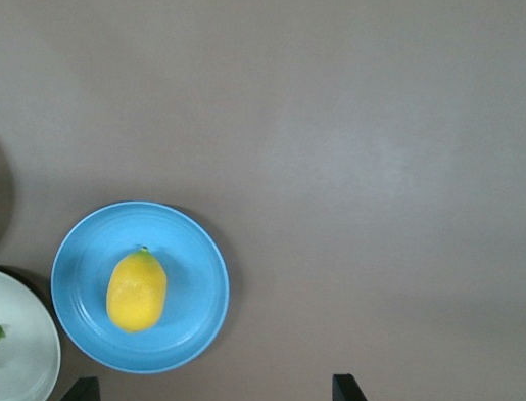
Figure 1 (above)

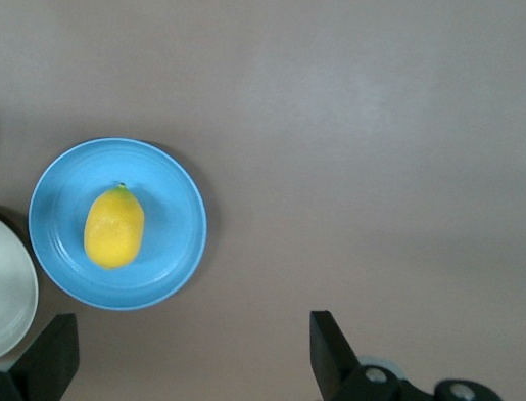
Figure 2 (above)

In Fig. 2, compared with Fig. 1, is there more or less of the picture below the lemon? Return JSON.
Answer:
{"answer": "more"}
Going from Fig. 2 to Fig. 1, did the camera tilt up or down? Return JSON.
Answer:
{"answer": "up"}
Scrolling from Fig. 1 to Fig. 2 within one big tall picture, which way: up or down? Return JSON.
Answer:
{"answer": "down"}
